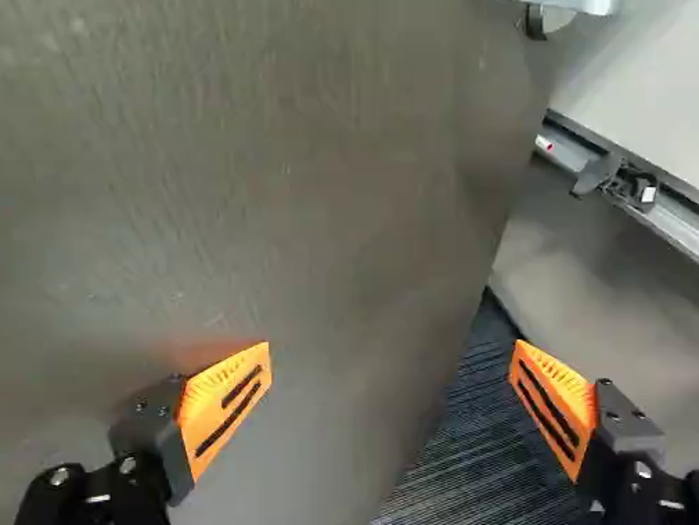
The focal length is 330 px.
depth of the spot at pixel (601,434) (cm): 10.2
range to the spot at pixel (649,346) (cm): 73.8
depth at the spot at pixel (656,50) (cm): 53.0
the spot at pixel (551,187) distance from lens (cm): 99.9
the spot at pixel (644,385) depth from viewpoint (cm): 75.7
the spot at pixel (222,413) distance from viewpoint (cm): 15.0
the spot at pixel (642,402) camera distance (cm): 75.9
